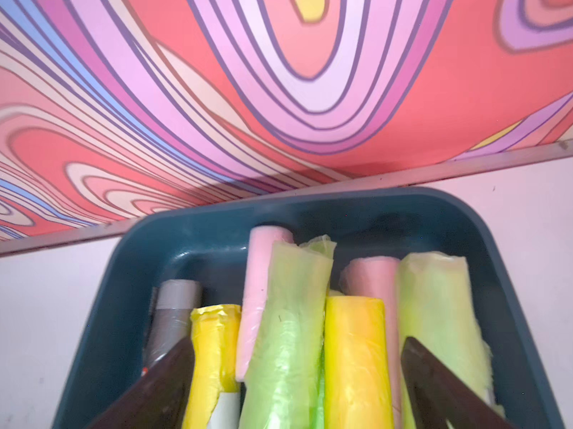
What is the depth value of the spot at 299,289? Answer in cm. Looks like 17.4 centimetres.
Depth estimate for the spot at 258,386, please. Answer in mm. I'd estimate 165 millimetres.
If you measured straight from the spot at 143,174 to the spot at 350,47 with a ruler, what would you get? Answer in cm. It's about 28.1 centimetres.
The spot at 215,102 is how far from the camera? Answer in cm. It's roughly 23.8 centimetres from the lens.
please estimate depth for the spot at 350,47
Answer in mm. Approximately 197 millimetres.
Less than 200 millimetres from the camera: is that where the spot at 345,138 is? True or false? False
